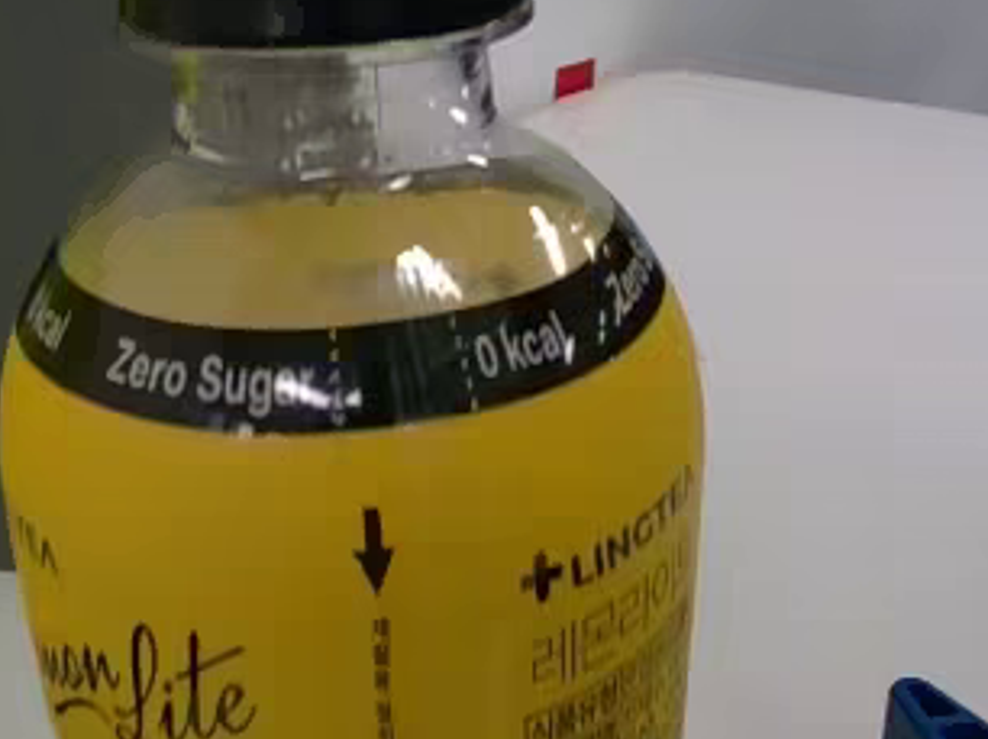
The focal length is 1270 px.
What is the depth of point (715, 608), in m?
0.330
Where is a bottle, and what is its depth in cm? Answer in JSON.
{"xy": [347, 685], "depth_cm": 9.3}
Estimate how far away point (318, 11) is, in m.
0.088
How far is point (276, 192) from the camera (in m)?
0.096
